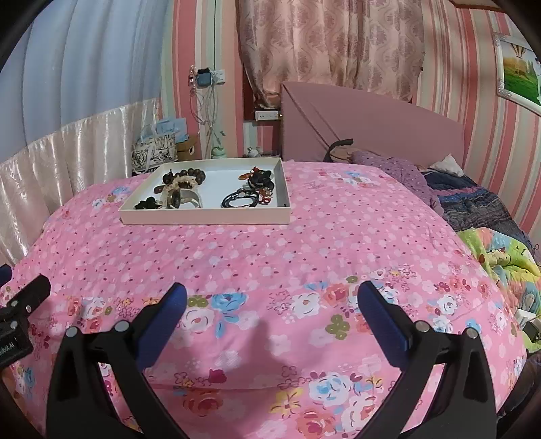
closer: the surface at (395,200) or the surface at (179,231): the surface at (179,231)
closest to lens, the surface at (152,302) or the surface at (221,98): the surface at (152,302)
the surface at (280,203) depth estimate: 40.2 centimetres
